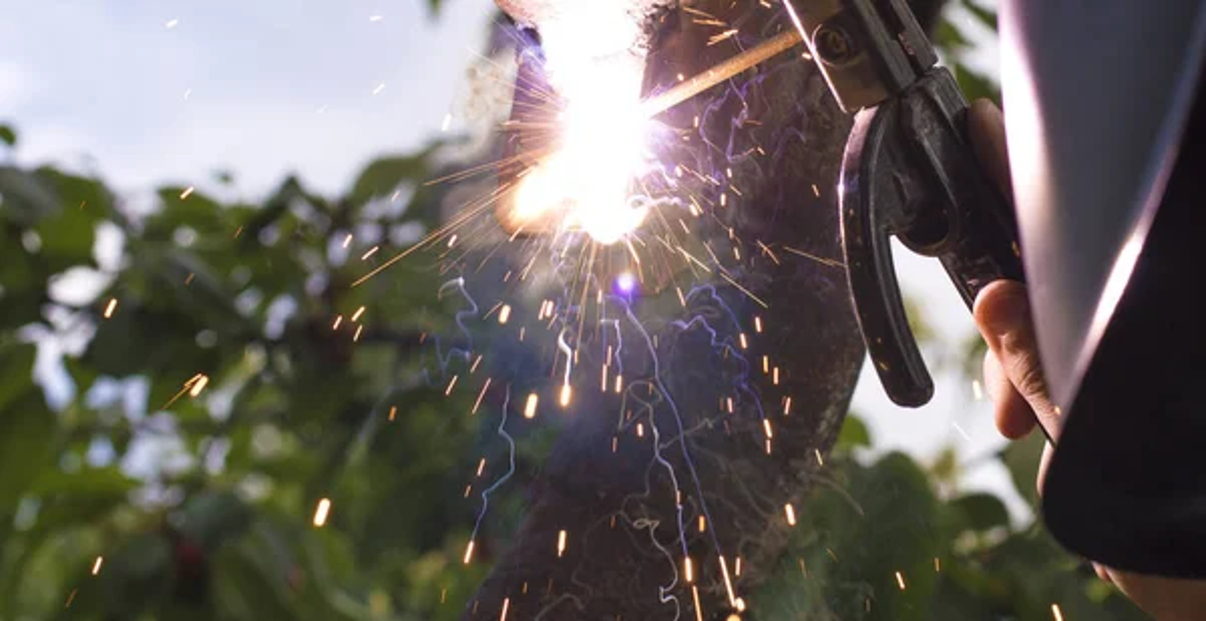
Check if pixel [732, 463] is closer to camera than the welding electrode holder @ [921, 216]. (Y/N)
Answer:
N
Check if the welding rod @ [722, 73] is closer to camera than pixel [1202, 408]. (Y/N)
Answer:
N
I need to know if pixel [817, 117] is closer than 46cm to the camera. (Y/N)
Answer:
N
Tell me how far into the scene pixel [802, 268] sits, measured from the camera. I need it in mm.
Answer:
approx. 600mm
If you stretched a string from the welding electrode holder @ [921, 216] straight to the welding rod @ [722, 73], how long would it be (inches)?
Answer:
approx. 3.4in
